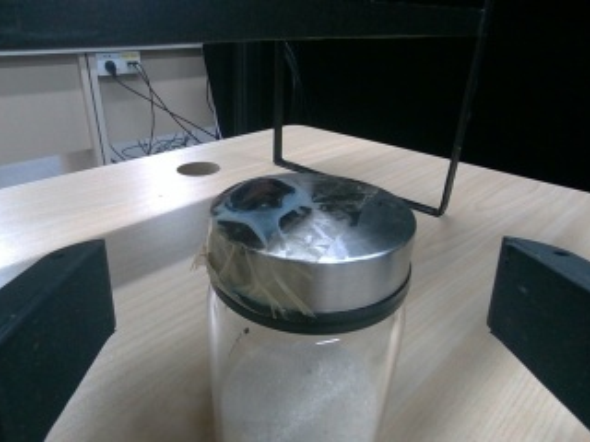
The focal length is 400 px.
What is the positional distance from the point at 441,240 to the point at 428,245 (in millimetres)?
16

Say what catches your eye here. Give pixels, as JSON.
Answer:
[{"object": "steel-lidded glass jar", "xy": [306, 304]}]

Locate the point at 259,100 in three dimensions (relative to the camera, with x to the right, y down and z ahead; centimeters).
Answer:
(-13.4, -44.5, 147.0)

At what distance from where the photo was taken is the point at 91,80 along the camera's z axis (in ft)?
4.710

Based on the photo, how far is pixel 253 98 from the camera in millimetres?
1471

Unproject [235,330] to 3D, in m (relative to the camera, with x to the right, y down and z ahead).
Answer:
(-0.015, 0.028, 0.100)

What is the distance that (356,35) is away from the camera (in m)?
0.192

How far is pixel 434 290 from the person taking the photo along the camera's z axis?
0.846ft

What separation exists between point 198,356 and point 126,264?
0.105 metres

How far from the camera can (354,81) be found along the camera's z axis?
1291 mm

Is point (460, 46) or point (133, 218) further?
point (460, 46)

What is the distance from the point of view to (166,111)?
1.717m

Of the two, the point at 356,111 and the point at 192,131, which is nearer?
the point at 356,111

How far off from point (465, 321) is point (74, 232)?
284 mm

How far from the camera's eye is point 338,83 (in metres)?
1.337

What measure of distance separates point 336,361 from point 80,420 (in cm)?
12.6

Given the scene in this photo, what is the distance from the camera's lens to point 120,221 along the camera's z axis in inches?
12.73

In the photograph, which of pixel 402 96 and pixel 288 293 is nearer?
pixel 288 293
